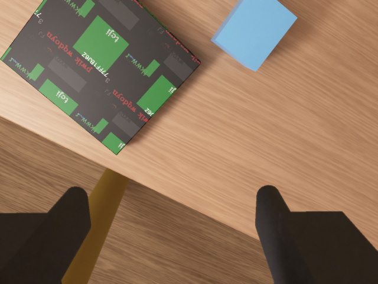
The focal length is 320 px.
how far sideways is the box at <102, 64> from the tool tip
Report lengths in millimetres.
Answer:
My estimate is 63 millimetres to the left.
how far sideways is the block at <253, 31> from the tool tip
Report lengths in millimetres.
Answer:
My estimate is 50 millimetres to the right.
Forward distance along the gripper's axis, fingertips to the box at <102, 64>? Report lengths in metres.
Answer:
Around 0.133 metres forward.
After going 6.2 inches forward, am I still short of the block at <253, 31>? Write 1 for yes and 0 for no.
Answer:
0
